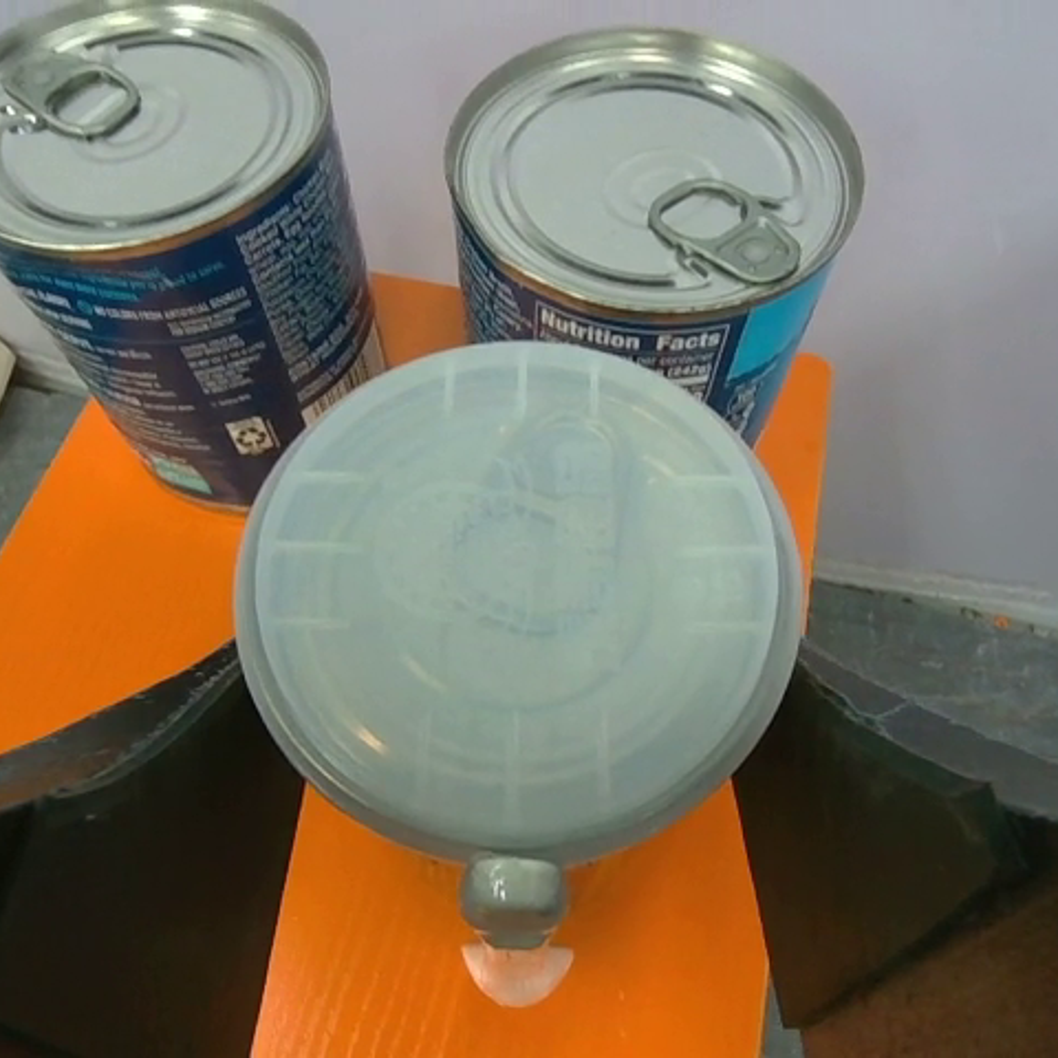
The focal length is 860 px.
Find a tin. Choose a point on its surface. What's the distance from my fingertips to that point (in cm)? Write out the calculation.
Where the fingertips would meet: at (516, 629), depth: about 14.9 cm
Tin: at (137, 155), depth: about 18.2 cm
Ahead = object depth - fingertip depth = 18.2 - 14.9 = 3.3 cm
Right of the fingertips: about -8.1 cm
Down from the fingertips: about -9.7 cm
Total distance = sqrt(ahead^2 + right^2 + down^2) = sqrt(3.3^2 + (-8.1)^2 + (-9.7)^2) = 13.1 cm
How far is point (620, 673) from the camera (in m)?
0.09
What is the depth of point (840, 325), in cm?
43.6
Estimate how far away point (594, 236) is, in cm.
17.0
